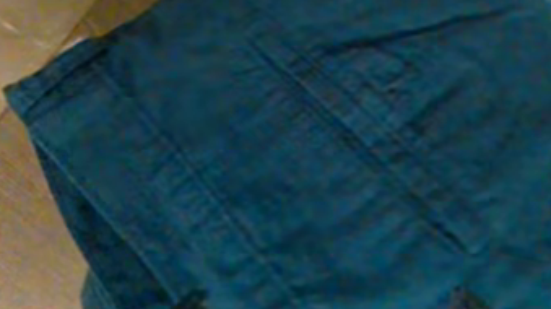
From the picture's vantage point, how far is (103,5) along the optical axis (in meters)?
0.426

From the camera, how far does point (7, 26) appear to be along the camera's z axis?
1.242 ft

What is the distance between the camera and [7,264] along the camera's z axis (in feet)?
1.325

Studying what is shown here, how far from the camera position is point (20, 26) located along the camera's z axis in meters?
0.387

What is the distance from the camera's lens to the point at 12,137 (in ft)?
1.380

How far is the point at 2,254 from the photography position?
406 millimetres

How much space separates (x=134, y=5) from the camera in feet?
1.379

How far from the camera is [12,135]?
0.421m

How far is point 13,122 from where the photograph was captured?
1.389 ft
